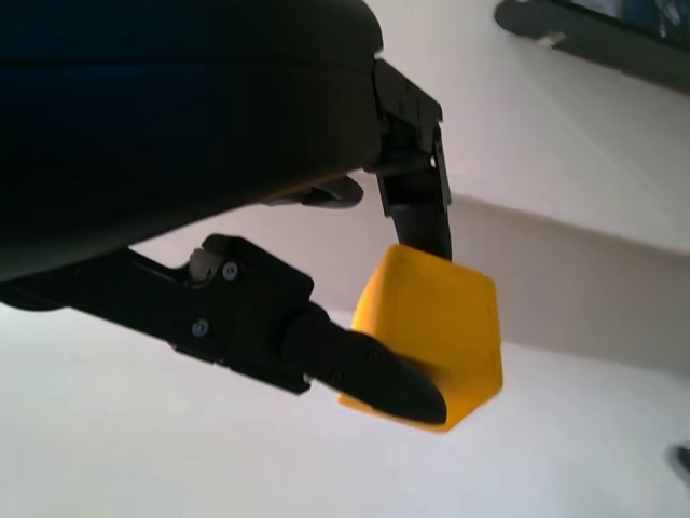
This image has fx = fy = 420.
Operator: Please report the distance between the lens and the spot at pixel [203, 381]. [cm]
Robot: The z-distance from the camera to the spot at pixel [203, 381] is 30.4 cm.
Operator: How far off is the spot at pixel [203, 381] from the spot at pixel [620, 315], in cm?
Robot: Going straight from the spot at pixel [620, 315] to the spot at pixel [203, 381] covers 42.0 cm.
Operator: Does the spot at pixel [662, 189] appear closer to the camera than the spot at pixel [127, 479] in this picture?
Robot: No.
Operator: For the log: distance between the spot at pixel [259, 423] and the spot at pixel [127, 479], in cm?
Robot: Measured in 3D, the distance from the spot at pixel [259, 423] to the spot at pixel [127, 479] is 9.4 cm.
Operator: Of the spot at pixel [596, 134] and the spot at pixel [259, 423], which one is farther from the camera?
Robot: Between the spot at pixel [259, 423] and the spot at pixel [596, 134], the greater distance from the camera belongs to the spot at pixel [596, 134].
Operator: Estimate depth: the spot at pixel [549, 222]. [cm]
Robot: The camera depth at the spot at pixel [549, 222] is 44.0 cm.
